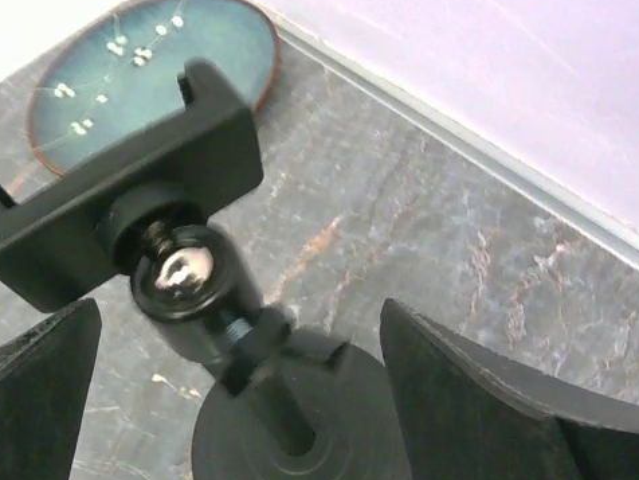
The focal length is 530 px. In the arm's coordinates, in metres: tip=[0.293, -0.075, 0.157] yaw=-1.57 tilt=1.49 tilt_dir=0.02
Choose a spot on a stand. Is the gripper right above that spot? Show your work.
Stand: pixel (300, 467)
Spot straight below the gripper: (239, 312)
Error right in the image: about -0.009 m, after correcting for the viewing angle (in raw pixels, the point is right of the landing spot)
Error up in the image: about -0.014 m
Image right, in the arm's axes = (cos(yaw), sin(yaw)) = (cos(-1.57), sin(-1.57)) = (0.001, -1.000)
Image up, in the arm's axes = (-sin(yaw), cos(yaw)) = (1.000, 0.001)
Move = error right * image right + error up * image up = -0.009 * (0.001, -1.000) + (-0.014) * (1.000, 0.001) = (-0.014, 0.009) m
Goal = tip + move = (0.293, -0.075) + (-0.014, 0.009) = (0.279, -0.066) m
Distance to move = sqrt((-0.014)^2 + 0.009^2) = 0.017 m
Lined up (within 0.02 m)? 0.017 < 0.02, so yes
